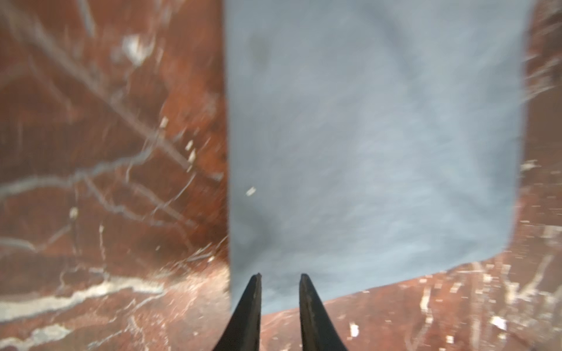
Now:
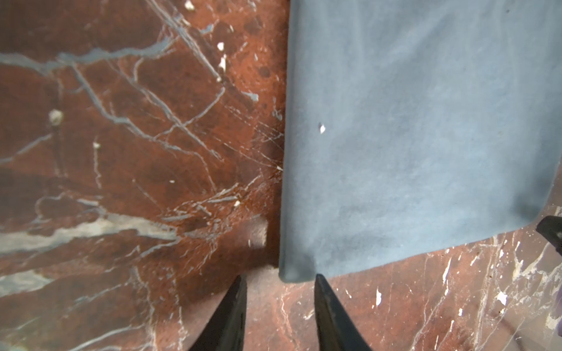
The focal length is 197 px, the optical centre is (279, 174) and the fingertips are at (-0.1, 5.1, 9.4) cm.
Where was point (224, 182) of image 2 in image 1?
[199, 243]
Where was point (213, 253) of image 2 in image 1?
[194, 300]
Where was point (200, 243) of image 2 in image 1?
[183, 294]
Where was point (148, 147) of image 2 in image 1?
[139, 225]
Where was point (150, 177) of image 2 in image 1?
[141, 247]
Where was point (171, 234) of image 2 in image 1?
[159, 288]
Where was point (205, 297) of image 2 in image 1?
[189, 337]
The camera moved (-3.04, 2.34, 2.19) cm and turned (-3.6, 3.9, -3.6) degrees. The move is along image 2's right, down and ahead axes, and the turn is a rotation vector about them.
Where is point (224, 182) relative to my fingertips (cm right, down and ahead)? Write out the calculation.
Same point in image 1: (199, 243)
Lens distortion: small, but non-square pixels can throw off triangulation
Estimated depth ~ 8.9 cm
Right of the camera = (x - centre x) * depth / focal length = (224 - 279) * 8.9 / 197 = -2.5 cm
Down from the camera = (y - centre y) * depth / focal length = (182 - 174) * 8.9 / 197 = 0.4 cm
From the fingertips = (right, down, depth) - fingertips = (-2.5, 0.4, 8.9) - (-0.1, 5.1, 9.4) = (-2.4, -4.7, -0.5) cm
Would closing now pinch that exact spot? no
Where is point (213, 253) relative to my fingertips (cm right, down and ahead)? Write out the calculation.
Same point in image 1: (194, 300)
Lens distortion: small
Without the rotation = (194, 300) rotated by (3.6, -3.9, 3.6) degrees = (174, 281)
Parallax in x = 174 - 213 = -39 px
Pixels from centre = 174 - 279 = -105 px
Depth = (focal length * move right - pixels from centre * move ahead) / parallax = (197 * (-3.04) - (-105) * 2.19) / (-39) = (-598.88 - (-229.95)) / (-39) = -368.93 / (-39) = 9.5 cm
Right of the camera ~ -3.2 cm
Down from the camera ~ 3.5 cm
From the fingertips = (right, down, depth) - fingertips = (-3.2, 3.5, 9.5) - (-0.1, 5.1, 9.4) = (-3.1, -1.6, 0.1) cm
Would closing now pinch that exact spot? maybe
